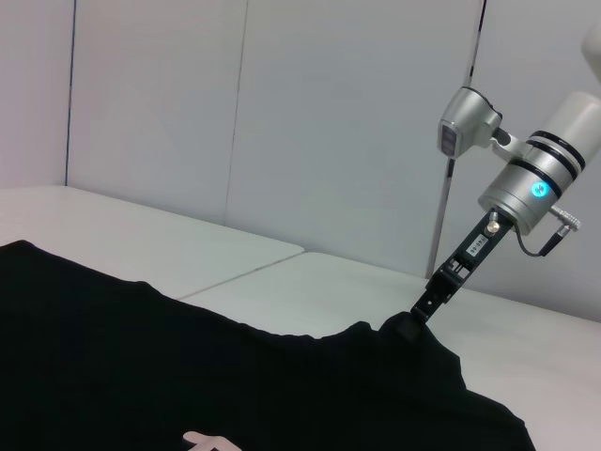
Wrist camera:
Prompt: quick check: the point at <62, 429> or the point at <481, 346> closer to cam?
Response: the point at <62, 429>

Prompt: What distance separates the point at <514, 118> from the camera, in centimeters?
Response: 76.2 cm

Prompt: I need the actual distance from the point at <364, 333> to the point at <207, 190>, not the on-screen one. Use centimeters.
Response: 50.8 cm

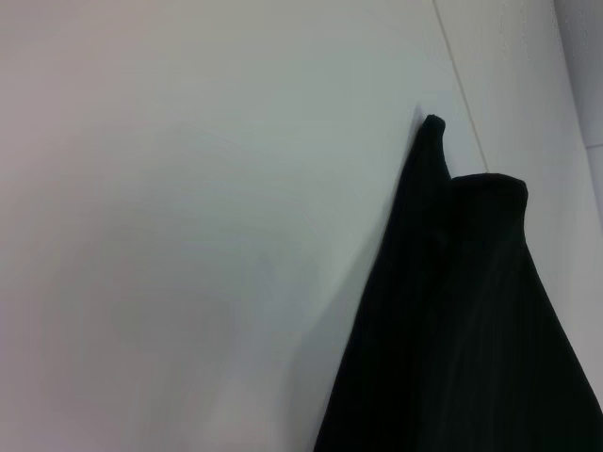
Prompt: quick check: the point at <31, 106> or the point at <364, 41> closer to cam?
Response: the point at <31, 106>

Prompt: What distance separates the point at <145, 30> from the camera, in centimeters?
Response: 14.9 cm

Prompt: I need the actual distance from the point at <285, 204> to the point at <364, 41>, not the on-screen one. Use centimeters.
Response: 11.3 cm

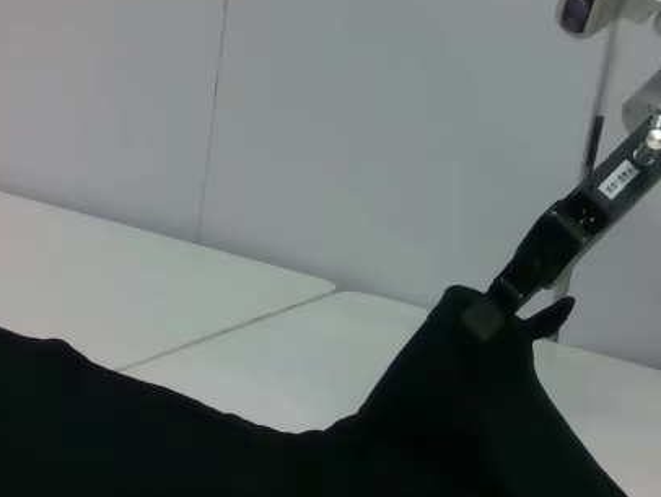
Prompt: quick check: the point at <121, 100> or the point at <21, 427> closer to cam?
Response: the point at <21, 427>

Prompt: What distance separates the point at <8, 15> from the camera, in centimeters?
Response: 104.3 cm

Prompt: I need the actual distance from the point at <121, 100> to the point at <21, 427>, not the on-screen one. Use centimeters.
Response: 54.2 cm

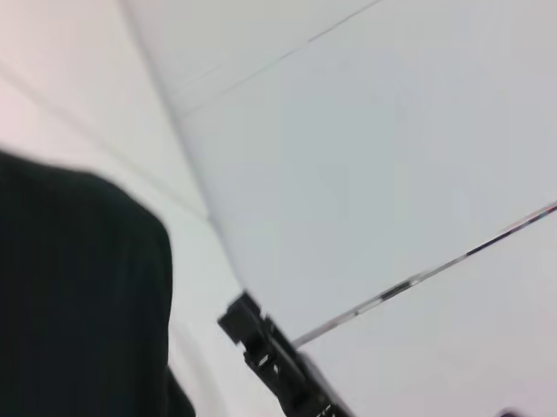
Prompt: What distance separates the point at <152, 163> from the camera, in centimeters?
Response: 58.9 cm

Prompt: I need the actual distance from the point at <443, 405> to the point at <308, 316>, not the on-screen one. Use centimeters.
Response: 17.6 cm

